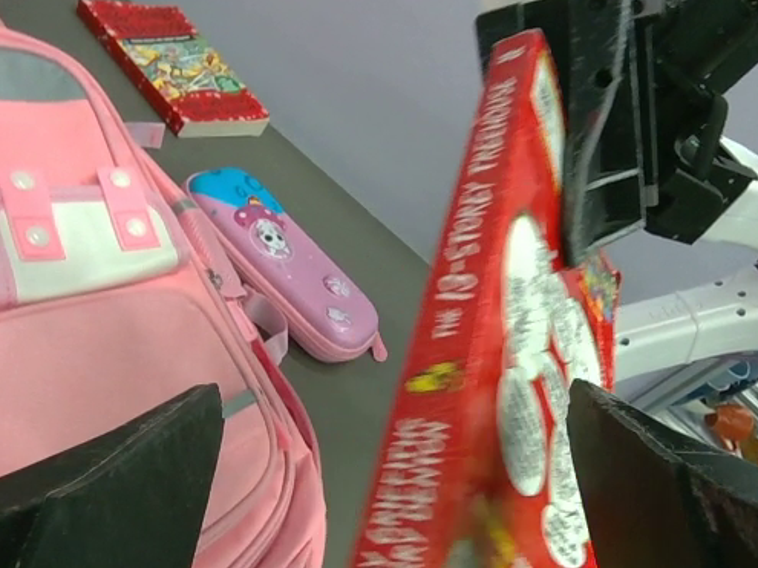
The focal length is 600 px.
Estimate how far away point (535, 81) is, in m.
0.190
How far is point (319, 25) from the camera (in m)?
0.741
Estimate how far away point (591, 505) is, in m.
0.129
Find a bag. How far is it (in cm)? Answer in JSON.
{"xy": [58, 303], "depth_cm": 31.7}
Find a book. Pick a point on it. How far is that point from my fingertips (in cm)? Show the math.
Where the fingertips would meet: at (391, 398), depth ~ 14.9 cm
Book: at (201, 98), depth ~ 67.0 cm
Ahead = object depth - fingertip depth = 67.0 - 14.9 = 52.1 cm
Right of the fingertips ~ -21.1 cm
Down from the fingertips ~ -26.9 cm
Straight-line distance = sqrt(ahead**2 + right**2 + down**2) = sqrt(52.1**2 + (-21.1)**2 + (-26.9)**2) = 62.3 cm
